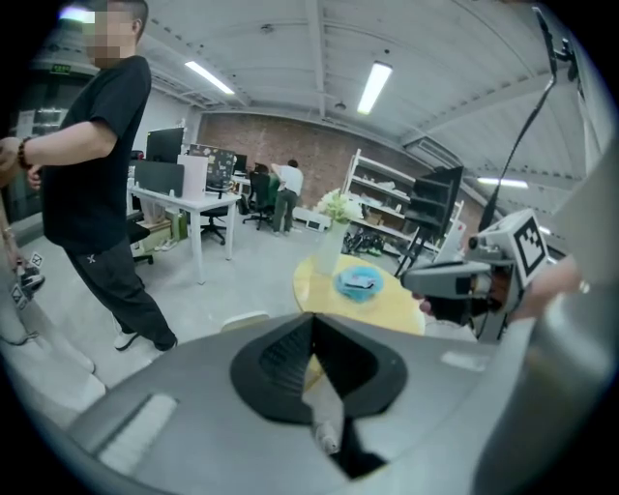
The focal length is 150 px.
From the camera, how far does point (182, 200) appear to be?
2.789ft

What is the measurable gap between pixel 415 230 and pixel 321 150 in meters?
3.161

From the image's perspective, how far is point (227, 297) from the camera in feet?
3.700

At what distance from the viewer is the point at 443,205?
1.194 m

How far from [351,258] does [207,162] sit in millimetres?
1179

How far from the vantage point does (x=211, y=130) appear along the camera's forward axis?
10.262 feet

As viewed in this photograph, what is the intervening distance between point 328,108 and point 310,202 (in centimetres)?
235.2

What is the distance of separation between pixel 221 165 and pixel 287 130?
3.031 meters

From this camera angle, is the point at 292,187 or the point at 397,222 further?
the point at 397,222

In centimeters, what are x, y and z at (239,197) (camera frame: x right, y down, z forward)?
(-71.8, -41.7, 137.0)

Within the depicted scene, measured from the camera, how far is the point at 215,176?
102.4cm

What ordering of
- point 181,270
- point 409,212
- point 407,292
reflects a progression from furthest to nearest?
point 409,212 > point 181,270 > point 407,292

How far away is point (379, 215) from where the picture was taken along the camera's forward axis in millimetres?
3013

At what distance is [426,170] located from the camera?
315.5 cm

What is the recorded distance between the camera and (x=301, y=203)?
3.711 metres

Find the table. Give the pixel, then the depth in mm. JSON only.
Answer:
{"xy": [387, 312], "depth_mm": 478}

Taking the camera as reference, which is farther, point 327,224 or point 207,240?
point 327,224

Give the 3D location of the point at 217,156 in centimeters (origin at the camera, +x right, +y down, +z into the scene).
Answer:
(-72.5, -64.6, 93.5)
